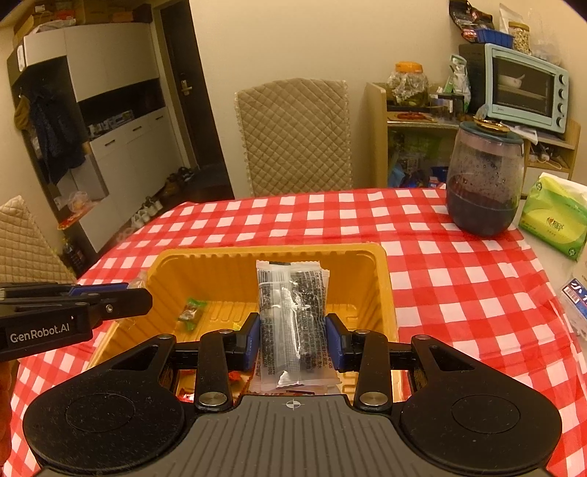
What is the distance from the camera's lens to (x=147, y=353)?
0.077 m

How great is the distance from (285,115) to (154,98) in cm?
230.2

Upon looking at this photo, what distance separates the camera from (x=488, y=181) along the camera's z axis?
0.295 meters

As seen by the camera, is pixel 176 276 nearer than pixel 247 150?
Yes

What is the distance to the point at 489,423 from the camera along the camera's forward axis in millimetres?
40

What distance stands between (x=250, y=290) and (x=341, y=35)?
3.733 ft

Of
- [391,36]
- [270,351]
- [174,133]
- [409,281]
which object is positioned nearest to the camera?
[270,351]

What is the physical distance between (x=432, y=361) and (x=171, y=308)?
309mm

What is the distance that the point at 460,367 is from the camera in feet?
0.222

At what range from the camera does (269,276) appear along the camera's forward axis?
151 mm

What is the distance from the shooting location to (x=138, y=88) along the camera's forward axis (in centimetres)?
208.5

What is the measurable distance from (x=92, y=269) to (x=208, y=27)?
1.161 m

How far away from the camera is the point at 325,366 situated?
124 millimetres

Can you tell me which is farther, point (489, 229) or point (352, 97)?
point (352, 97)

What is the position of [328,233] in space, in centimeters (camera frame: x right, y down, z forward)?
(5.2, -3.1, 40.4)

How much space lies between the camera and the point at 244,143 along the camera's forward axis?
0.998m

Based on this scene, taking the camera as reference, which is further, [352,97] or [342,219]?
[352,97]

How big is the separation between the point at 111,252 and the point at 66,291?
0.387m

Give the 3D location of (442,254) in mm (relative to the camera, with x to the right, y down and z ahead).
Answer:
(202, 1, 334)

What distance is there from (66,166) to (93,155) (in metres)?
0.243

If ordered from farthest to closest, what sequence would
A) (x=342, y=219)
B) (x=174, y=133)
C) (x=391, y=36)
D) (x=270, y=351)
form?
(x=174, y=133)
(x=391, y=36)
(x=342, y=219)
(x=270, y=351)

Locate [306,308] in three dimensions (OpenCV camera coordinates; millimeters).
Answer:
(7, 28, 140)

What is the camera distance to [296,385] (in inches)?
4.67
